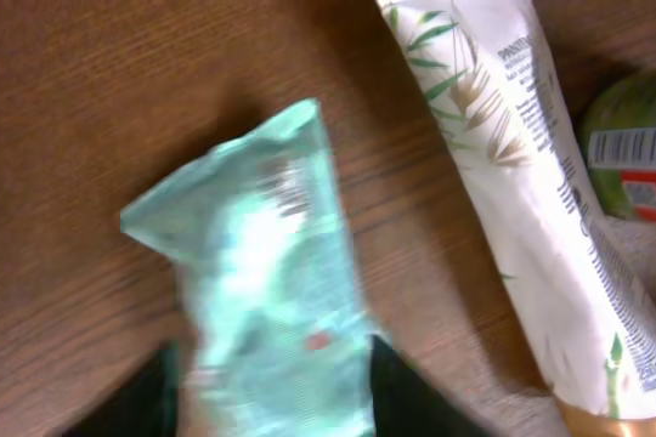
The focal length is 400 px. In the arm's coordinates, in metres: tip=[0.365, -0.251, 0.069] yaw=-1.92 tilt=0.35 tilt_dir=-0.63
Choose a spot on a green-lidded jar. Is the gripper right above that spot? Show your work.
Green-lidded jar: at (622, 126)
Where the gripper would land: (257, 276)
Offset right in the image ≈ 0.142 m
Offset up in the image ≈ 0.065 m
Image right, in the arm's axes = (cos(yaw), sin(yaw)) = (cos(-1.92), sin(-1.92)) = (-0.342, -0.940)
Image up, in the arm's axes = (-sin(yaw), cos(yaw)) = (0.940, -0.342)
Move = offset right * image right + offset up * image up = 0.142 * (-0.342, -0.940) + 0.065 * (0.940, -0.342) = (0.013, -0.156) m
New position = tip + move = (0.365, -0.251) + (0.013, -0.156) = (0.378, -0.407) m
Length of the move = sqrt(0.013^2 + (-0.156)^2) = 0.157 m
Lined up (within 0.02 m)? 0.157 >= 0.02, so no
